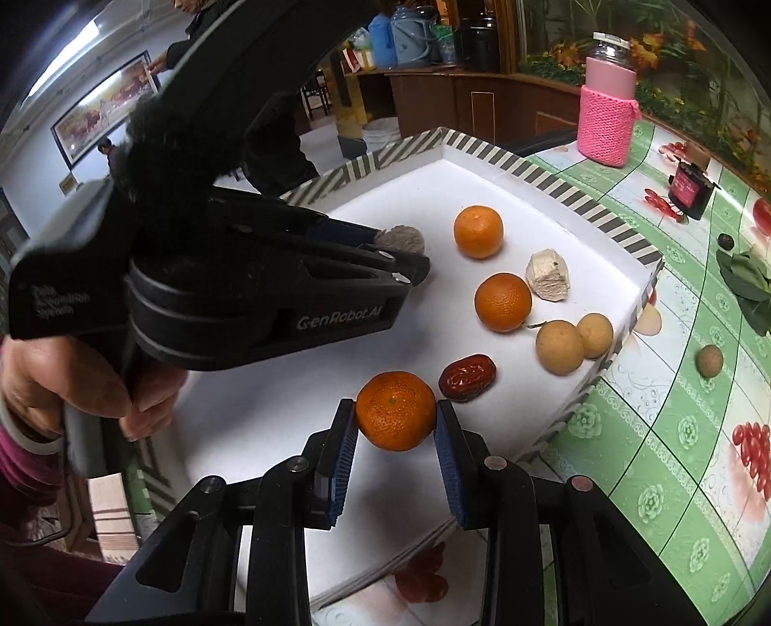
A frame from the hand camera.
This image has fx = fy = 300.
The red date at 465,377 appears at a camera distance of 13.3 cm.
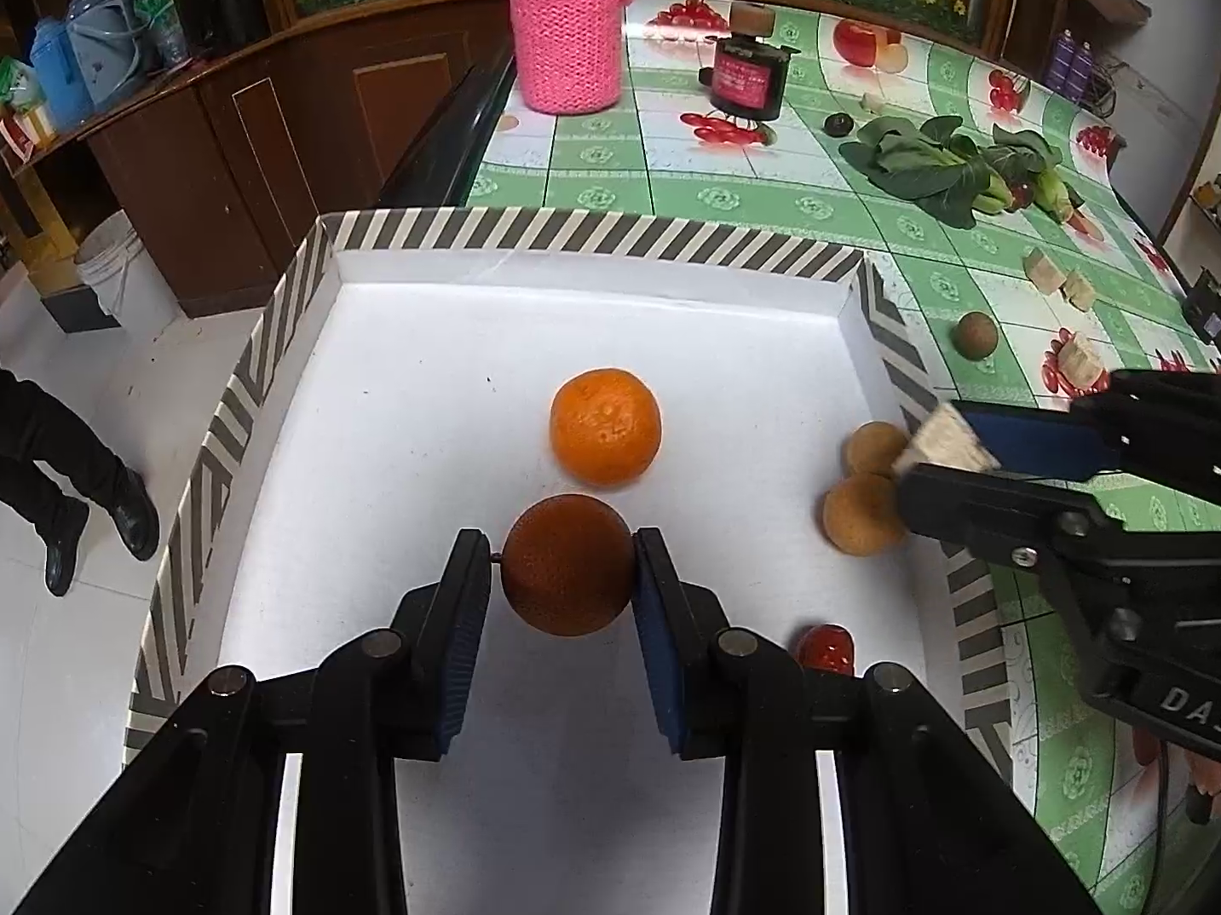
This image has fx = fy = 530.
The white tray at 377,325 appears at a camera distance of 19.6 cm.
